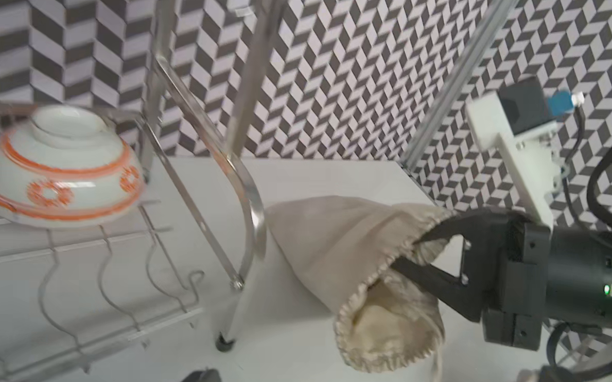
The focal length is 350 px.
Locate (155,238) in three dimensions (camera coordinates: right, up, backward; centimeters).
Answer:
(-16.3, -4.9, -40.8)

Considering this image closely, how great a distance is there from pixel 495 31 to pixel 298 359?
677 mm

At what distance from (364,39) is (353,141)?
217mm

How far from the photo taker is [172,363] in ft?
1.052

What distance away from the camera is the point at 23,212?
0.933 feet

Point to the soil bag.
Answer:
(329, 241)

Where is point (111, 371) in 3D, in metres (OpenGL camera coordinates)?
(-0.152, -0.134, -0.301)

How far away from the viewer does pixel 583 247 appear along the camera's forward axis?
0.606 ft

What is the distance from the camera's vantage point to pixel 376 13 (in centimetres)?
53.2

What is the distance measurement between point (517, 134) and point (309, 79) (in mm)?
412

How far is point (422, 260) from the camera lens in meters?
0.250

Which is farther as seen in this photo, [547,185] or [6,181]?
[6,181]

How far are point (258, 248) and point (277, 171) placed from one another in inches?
14.19

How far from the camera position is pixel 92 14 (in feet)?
1.268

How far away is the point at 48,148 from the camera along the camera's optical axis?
0.959ft

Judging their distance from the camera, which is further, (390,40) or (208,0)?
(390,40)

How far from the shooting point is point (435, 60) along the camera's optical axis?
68.3 centimetres

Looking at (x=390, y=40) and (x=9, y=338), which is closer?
(x=9, y=338)
